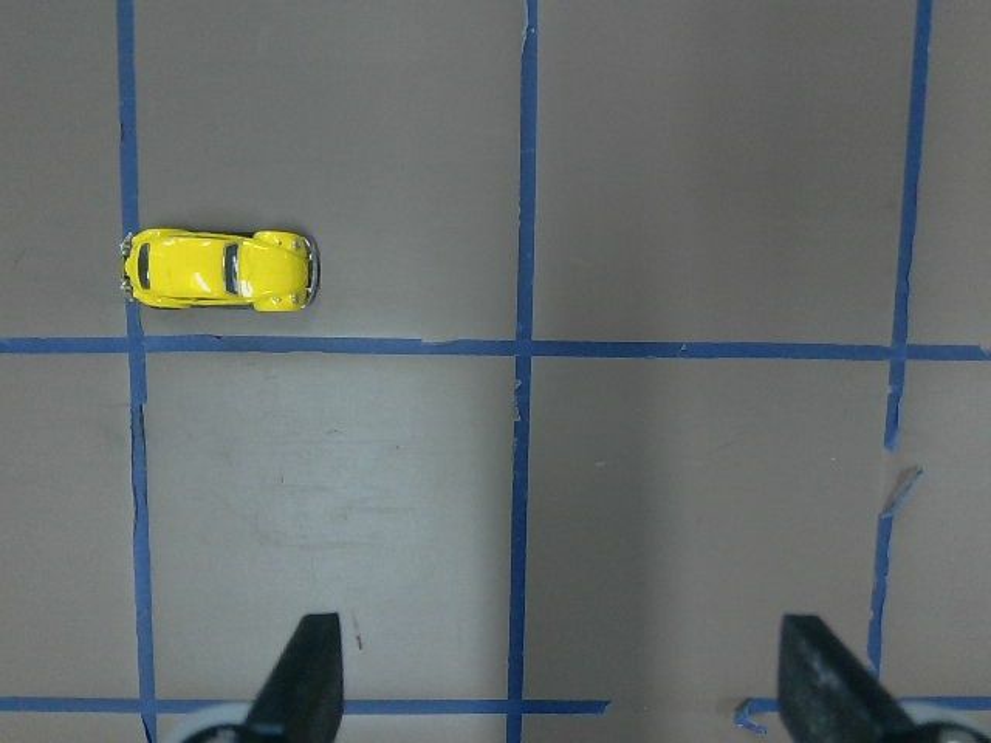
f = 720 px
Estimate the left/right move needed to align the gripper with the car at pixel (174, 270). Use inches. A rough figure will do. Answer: To be in line with the car at pixel (174, 270), the fingertips should slide 8 in left.
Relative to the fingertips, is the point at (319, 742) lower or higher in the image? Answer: The point at (319, 742) is lower in the image.
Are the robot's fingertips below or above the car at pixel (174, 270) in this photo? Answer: The robot's fingertips appear below the car at pixel (174, 270) in the photo.
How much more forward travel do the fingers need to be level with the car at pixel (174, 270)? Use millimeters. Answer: Measured along the approach axis, the fingertips are short of the car at pixel (174, 270) by 260 mm.
